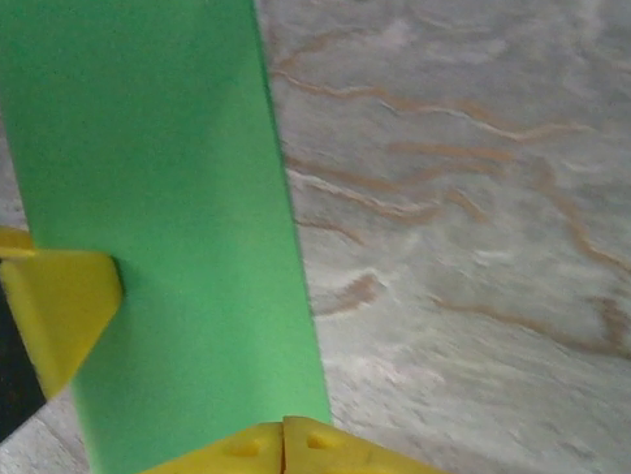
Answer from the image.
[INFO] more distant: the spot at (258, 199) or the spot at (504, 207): spot at (258, 199)
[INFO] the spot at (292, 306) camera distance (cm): 12.4
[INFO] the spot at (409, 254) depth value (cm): 10.5
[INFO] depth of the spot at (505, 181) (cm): 9.2
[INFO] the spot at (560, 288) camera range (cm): 9.1
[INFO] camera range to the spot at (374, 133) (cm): 10.3
